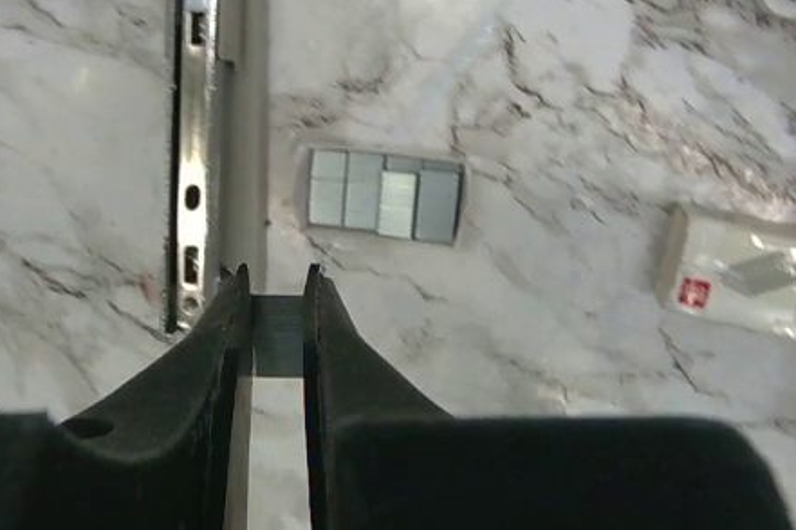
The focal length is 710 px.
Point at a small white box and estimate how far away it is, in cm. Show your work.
Position in the image: (789, 280)
Edges: (755, 328), (778, 224)
Size in pixels = sqrt((778 - 755)**2 + (328 - 224)**2) = 107 px
Actual size ~ 3.3 cm
Distance = focal length * actual size / size in pixels = 710 * 3.3 / 107 = 21.9 cm
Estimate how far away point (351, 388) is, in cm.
8.8
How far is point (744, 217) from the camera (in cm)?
22.4
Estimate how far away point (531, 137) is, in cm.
23.7
